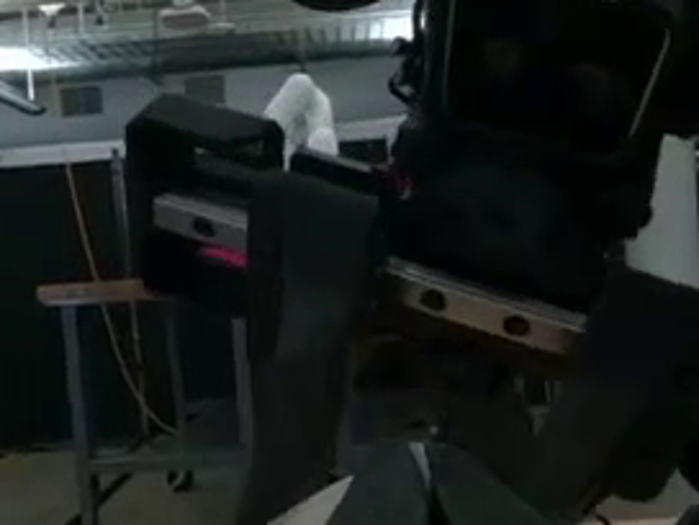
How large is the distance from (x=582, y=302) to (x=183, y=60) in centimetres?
537.1

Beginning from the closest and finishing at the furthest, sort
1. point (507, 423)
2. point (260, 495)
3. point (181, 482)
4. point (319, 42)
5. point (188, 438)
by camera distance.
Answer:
point (260, 495)
point (507, 423)
point (188, 438)
point (181, 482)
point (319, 42)

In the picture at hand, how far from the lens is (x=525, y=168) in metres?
0.19

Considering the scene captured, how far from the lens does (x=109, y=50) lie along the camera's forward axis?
16.928ft

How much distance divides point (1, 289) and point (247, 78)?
6.535ft

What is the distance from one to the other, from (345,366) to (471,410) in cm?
6.1

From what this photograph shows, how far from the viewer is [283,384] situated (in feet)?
0.53

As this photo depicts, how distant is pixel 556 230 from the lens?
189 millimetres

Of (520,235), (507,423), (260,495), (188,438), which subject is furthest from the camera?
(188,438)

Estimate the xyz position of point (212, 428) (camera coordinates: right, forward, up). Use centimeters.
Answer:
(-57.4, 343.2, -69.5)

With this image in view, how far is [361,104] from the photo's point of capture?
5382 mm

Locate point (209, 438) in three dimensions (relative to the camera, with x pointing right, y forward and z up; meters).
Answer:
(-0.570, 3.337, -0.718)

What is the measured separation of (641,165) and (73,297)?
8.956ft

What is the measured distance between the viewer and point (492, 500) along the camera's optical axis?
0.08 meters

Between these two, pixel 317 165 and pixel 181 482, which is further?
pixel 181 482

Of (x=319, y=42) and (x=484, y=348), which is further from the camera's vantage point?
(x=319, y=42)

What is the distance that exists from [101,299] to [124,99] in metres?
2.90

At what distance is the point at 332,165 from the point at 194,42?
5256 millimetres

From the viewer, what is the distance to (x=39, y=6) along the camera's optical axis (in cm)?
480.2

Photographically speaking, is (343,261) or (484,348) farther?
(484,348)

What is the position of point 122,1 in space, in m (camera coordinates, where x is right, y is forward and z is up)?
(-1.289, 4.854, 1.468)

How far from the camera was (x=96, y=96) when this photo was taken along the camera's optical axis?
209.98 inches

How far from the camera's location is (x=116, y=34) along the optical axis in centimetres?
501.1
